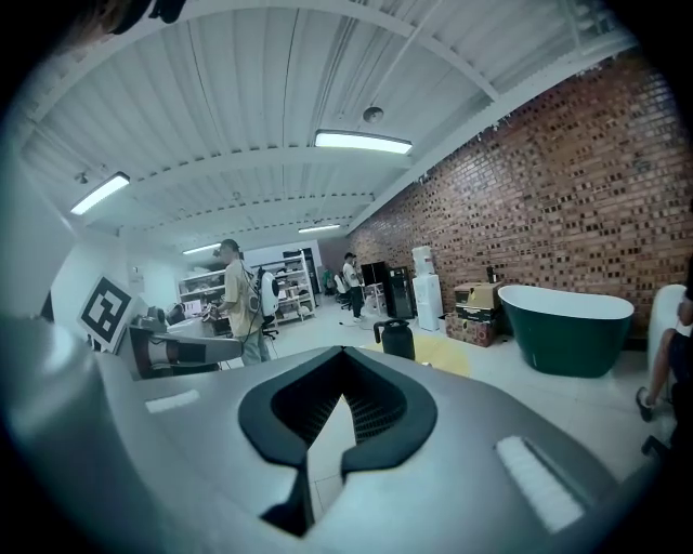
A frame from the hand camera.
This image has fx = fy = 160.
### does point (357,214) sit further than 3 metres away from the lens
Yep

### Estimate depth: point (332,256). Give it in metres.
About 5.26 metres from the camera.

### How far does the camera sit from point (217,224) in metres?
Close to 3.36 metres.

### Straight-line distance, point (446,348) to point (309,304) in metres?
About 4.49 metres.

### Is point (309,304) less than 10 metres out from the lens?
Yep

### Of point (429,161) and point (312,173), which sits deeper in the scene?
My answer is point (312,173).

### Estimate depth: point (446,348). Give it in metres.
Close to 0.66 metres.

